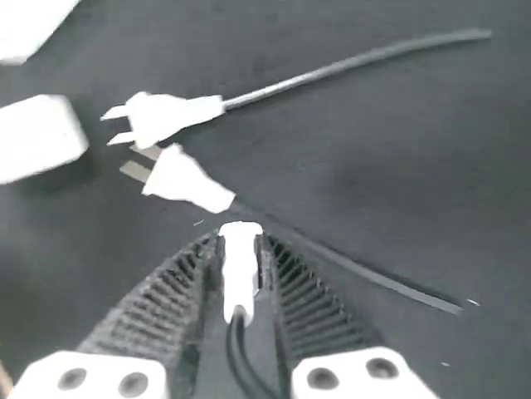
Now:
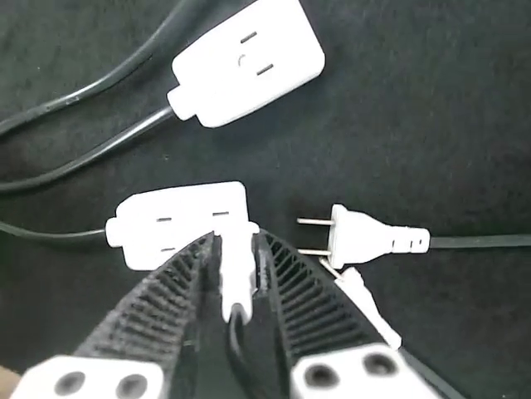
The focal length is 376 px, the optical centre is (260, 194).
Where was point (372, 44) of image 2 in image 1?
out of view
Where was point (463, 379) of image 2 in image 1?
[296, 215]
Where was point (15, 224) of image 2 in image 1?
out of view
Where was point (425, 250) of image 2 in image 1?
[223, 110]
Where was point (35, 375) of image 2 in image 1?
on the gripper
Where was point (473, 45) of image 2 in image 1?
out of view
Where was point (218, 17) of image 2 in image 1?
out of view
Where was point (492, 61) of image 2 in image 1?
out of view
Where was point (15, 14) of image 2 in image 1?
out of view
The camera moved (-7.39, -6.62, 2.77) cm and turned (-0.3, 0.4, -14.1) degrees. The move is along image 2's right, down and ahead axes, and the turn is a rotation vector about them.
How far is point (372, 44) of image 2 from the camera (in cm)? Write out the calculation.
In image 1: out of view, so can't triangulate
Depth by eye ~ 14.2 cm
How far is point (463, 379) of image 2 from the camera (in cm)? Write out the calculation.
In image 1: (296, 215)
Lens distortion: small
With the camera's turn undone = (296, 215) rotated by (0.3, -0.4, 14.1) degrees = (287, 221)
Shift in x = 287 - 463 = -176 px
Pixels from centre = 287 - 260 = 27 px
Depth = (focal length * move right - pixels from centre * move ahead) / shift = (376 * (-7.39) - 27 * 2.77) / (-176) = (-2778.64 - 74.79) / (-176) = -2853.43 / (-176) = 16.2 cm
